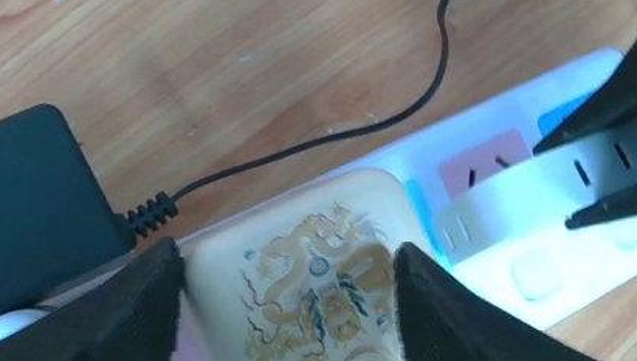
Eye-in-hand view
Roughly how far is pixel 208,116 from pixel 146,316 in the actual scene? Tell me briefly.
Roughly 5.2in in a straight line.
quick q: pixel 574,50 under 4.7in from the cam?
No.
Pixel 149,287 and pixel 157,99: distance? Tell me briefly.
Estimated: 5.1in.
